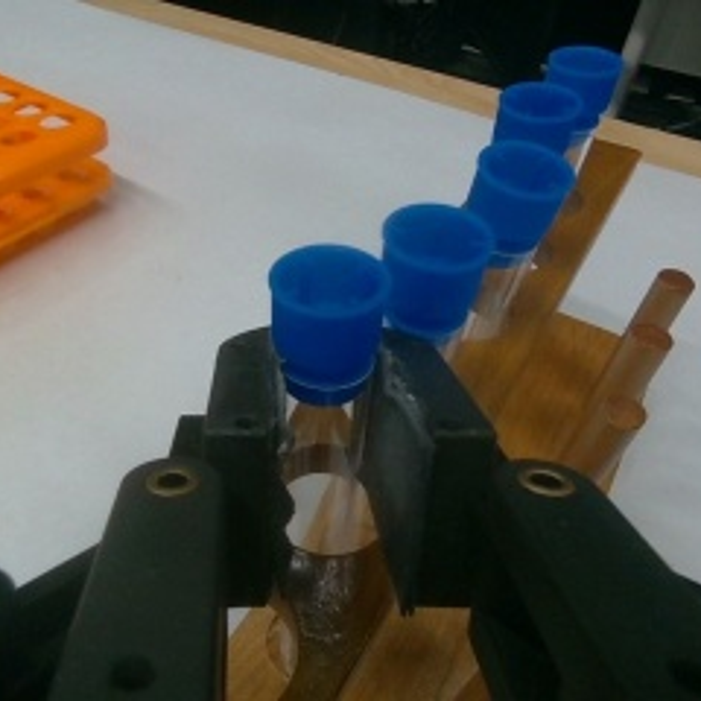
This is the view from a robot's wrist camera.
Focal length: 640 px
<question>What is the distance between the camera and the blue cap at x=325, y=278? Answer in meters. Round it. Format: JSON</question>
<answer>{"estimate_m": 0.08}</answer>
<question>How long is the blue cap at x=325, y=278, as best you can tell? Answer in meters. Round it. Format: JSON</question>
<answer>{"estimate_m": 0.02}</answer>
